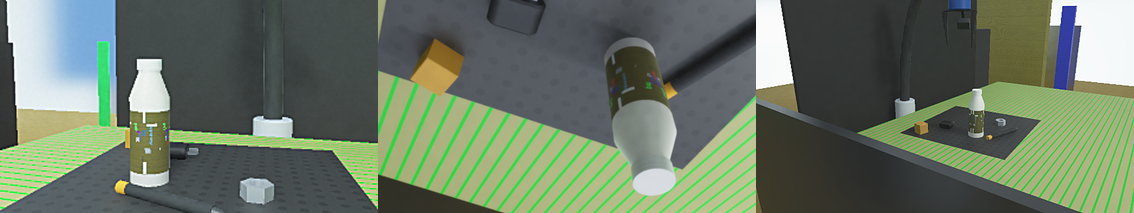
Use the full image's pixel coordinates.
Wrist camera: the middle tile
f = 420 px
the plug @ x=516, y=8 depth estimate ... 0.354 m
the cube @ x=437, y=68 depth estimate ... 0.379 m
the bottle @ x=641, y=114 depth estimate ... 0.316 m
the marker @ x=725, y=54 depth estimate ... 0.394 m
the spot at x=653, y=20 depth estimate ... 0.384 m
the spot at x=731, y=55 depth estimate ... 0.393 m
